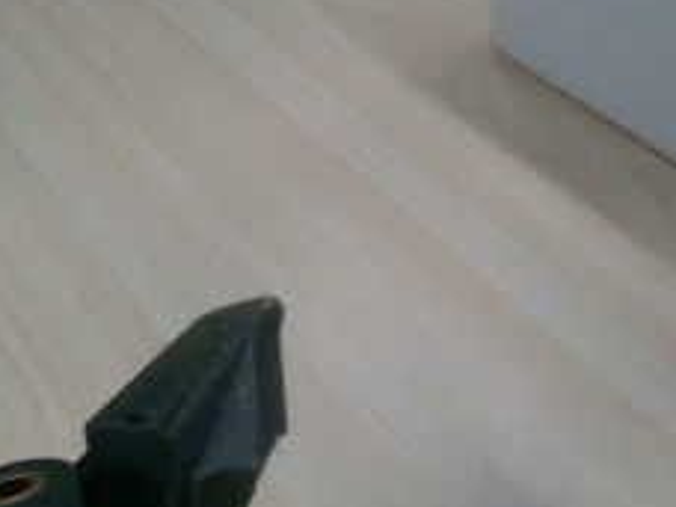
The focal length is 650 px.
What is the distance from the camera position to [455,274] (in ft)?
0.62

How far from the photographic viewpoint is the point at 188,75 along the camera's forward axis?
0.27 m

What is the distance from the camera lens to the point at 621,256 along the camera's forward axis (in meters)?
0.18

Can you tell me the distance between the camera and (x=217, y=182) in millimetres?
227

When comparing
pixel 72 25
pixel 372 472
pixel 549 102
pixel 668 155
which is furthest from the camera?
pixel 72 25

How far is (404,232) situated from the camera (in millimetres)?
203

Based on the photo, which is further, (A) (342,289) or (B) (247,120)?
(B) (247,120)

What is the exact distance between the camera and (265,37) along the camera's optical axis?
277 millimetres

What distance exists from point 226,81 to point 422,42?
3.07 inches

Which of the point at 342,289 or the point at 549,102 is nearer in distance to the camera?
the point at 342,289

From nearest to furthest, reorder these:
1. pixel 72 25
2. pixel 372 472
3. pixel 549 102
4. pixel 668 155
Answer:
pixel 372 472 < pixel 668 155 < pixel 549 102 < pixel 72 25

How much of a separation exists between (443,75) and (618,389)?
0.464ft

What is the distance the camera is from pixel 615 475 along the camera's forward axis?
14.5 centimetres

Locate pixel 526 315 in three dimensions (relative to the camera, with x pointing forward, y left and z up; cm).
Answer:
(17.7, -5.4, -1.8)

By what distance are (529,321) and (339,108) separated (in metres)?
0.11

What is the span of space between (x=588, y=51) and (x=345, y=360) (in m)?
0.13

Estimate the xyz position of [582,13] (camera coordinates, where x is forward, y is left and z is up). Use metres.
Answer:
(0.201, -0.079, 0.077)

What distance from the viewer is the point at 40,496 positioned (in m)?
0.06

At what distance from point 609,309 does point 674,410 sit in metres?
0.03

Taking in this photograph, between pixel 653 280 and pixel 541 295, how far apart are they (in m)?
0.03

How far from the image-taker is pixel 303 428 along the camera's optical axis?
167 mm

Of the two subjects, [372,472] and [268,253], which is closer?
[372,472]

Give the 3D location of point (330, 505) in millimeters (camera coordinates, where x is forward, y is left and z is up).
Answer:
(154, 1, -60)
